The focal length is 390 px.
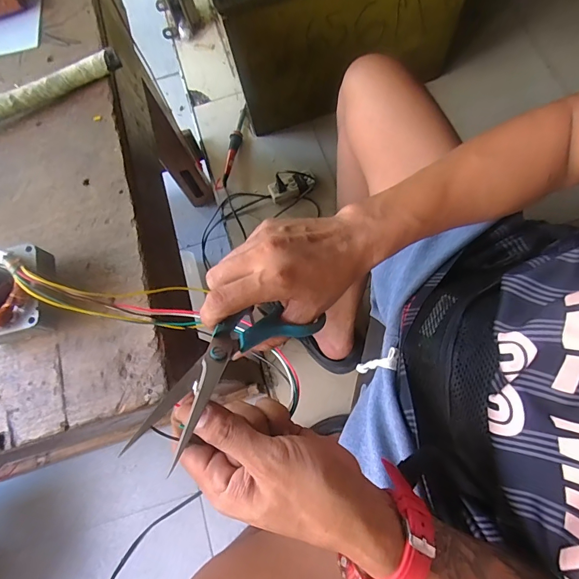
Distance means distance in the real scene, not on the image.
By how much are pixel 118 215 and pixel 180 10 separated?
37.85 inches

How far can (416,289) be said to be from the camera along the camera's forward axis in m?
0.428

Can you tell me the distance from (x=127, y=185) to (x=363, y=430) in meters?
0.363

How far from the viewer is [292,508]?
0.225 m

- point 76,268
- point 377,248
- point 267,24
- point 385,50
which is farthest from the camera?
point 385,50

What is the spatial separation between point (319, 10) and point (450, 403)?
720 millimetres

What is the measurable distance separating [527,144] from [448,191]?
0.074 metres

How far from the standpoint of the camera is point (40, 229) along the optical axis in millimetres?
387

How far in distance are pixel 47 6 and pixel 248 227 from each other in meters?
0.515

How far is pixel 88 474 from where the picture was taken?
942 mm

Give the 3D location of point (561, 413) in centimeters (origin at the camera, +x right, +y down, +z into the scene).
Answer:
(18.4, 8.4, 25.9)

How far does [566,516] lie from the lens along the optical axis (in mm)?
265

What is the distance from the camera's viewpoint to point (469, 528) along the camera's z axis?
0.360 meters

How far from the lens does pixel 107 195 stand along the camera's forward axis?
0.390 meters

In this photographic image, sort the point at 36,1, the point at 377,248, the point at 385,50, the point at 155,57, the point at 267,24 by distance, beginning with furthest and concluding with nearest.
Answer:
the point at 155,57, the point at 385,50, the point at 267,24, the point at 36,1, the point at 377,248

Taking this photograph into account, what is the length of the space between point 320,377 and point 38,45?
2.181 feet

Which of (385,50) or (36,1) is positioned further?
(385,50)

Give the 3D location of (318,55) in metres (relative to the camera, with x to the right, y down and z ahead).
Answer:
(0.062, -0.493, 0.805)

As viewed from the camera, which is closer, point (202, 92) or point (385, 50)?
point (385, 50)

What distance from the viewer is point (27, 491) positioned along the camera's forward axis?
3.071 ft

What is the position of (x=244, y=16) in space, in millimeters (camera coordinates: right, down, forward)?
(-78, -476, 667)

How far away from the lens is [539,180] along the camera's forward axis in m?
0.324
